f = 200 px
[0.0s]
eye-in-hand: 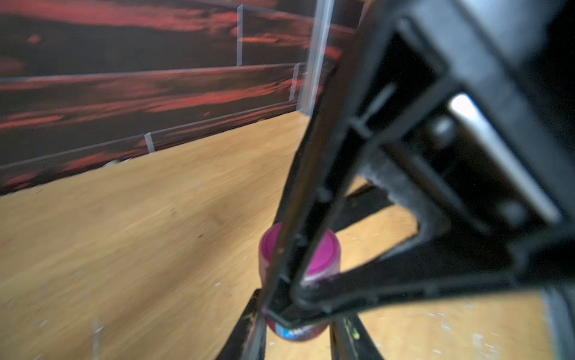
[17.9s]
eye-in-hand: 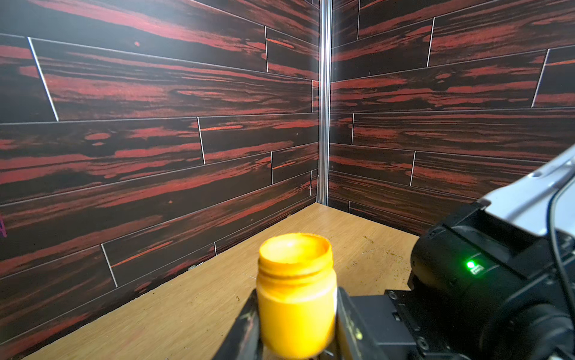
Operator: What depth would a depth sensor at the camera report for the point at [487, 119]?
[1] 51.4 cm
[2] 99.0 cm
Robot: [1]
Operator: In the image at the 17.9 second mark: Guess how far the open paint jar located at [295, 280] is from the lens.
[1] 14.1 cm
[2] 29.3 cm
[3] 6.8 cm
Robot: [3]
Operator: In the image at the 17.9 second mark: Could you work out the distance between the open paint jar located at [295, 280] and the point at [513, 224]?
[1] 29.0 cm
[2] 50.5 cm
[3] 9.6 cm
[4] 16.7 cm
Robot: [4]
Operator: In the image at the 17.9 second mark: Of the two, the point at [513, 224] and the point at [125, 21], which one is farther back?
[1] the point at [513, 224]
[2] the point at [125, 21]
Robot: [2]
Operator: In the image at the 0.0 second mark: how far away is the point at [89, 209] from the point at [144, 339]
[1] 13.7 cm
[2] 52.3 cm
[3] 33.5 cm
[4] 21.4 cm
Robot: [4]
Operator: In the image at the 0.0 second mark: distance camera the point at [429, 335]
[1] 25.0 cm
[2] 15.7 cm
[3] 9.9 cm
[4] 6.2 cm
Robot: [1]
